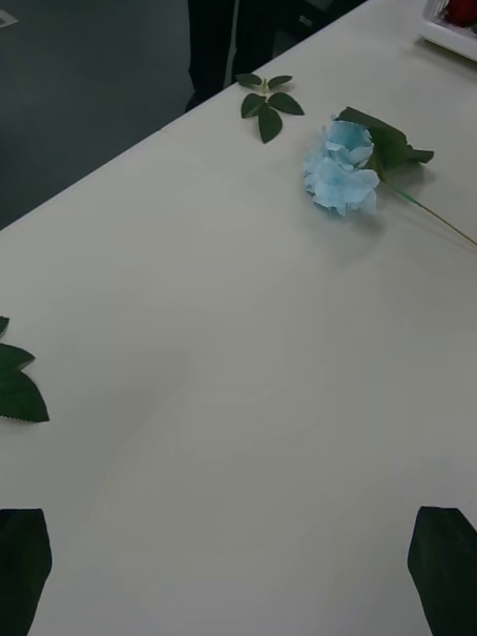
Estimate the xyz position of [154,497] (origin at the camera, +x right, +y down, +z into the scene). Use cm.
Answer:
(-6.8, 14.7, 33.6)

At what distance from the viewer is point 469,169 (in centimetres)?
58.7

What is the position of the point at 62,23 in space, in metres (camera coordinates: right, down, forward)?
(-0.903, -1.514, 2.071)

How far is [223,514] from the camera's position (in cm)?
33.5

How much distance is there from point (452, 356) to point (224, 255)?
10.43 inches

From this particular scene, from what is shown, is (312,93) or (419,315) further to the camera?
(312,93)

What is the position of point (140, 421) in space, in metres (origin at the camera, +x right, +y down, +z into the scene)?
(-0.087, 0.092, 0.366)

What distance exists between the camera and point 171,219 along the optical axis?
1.593 feet

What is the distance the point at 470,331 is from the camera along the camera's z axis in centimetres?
44.7

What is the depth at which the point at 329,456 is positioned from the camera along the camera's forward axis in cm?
36.6

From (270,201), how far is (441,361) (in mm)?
271

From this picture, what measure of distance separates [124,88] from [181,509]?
79.26 inches

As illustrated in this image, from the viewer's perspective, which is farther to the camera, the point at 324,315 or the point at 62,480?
the point at 324,315

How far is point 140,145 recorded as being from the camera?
54.3 cm

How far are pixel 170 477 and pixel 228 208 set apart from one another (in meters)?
0.314

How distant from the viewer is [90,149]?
5.435 feet

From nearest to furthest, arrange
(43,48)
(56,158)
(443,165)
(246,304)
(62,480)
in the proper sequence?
1. (62,480)
2. (246,304)
3. (443,165)
4. (56,158)
5. (43,48)

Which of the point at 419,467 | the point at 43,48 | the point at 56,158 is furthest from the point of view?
the point at 43,48

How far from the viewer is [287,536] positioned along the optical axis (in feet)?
1.086

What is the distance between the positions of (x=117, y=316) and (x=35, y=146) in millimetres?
1560

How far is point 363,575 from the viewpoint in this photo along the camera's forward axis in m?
0.322

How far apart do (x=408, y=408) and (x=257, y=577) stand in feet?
0.665

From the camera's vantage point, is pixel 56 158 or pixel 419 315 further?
pixel 56 158
